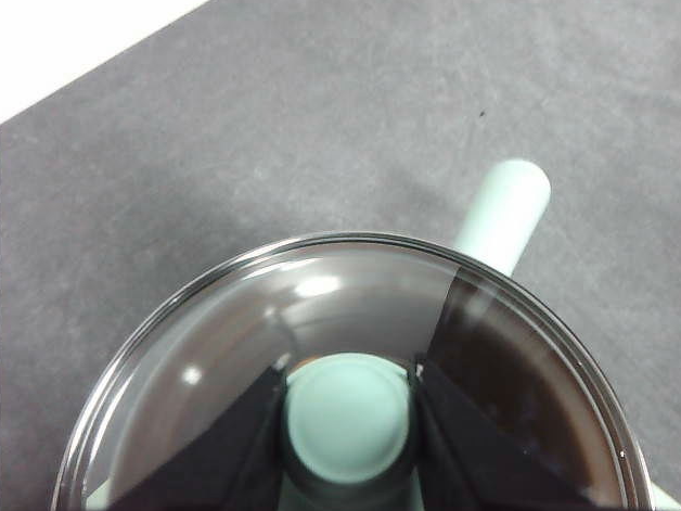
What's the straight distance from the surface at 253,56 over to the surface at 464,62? roughly 18.8 cm
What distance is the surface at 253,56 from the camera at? roughly 44.1 cm
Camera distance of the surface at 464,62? roughly 43.7 cm
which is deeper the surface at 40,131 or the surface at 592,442 the surface at 40,131
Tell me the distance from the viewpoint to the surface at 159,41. roughly 45.2 cm
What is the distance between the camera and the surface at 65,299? roughly 32.9 cm
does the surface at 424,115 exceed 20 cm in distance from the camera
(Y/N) Y
